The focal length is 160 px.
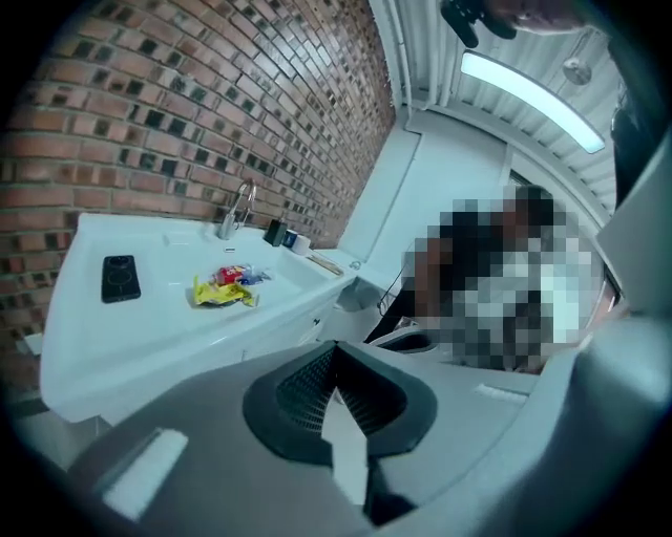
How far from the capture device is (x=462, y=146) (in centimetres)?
117.6

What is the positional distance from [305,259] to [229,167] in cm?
54.3

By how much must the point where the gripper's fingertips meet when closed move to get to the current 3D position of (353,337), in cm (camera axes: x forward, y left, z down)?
(119.5, -14.5, 54.7)

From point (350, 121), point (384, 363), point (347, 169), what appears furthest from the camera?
point (347, 169)

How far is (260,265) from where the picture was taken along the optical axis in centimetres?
67.0

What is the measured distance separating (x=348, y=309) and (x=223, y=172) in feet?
3.862

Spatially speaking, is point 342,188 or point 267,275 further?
point 342,188

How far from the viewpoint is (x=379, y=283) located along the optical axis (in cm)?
116.4

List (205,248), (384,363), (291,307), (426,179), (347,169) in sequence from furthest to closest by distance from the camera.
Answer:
(426,179) > (347,169) > (205,248) > (291,307) > (384,363)

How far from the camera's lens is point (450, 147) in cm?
123.0

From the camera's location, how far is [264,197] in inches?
27.18

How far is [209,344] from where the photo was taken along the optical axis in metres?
0.177

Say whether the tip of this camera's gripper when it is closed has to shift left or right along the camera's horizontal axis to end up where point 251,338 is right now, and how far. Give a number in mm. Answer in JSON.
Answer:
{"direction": "left", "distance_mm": 163}

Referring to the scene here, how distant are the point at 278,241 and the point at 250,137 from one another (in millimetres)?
492

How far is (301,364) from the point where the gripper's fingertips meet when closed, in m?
0.045

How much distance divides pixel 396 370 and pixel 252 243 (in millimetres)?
748

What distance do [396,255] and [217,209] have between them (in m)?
1.521

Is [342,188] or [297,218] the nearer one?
[297,218]

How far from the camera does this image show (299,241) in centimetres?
85.0

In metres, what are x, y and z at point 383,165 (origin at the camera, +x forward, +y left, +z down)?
(1.543, -0.533, -1.145)

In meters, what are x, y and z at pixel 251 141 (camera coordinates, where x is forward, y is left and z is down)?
(0.479, 0.328, -0.498)

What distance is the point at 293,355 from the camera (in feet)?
0.271

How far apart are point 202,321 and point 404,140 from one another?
7.305 ft

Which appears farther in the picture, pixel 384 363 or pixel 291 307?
pixel 291 307

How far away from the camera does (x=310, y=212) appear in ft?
3.525

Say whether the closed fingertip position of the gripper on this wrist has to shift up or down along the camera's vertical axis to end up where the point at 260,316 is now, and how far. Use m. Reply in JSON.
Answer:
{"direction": "down", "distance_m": 0.039}

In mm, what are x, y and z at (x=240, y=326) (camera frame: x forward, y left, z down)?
(235, 159, 99)
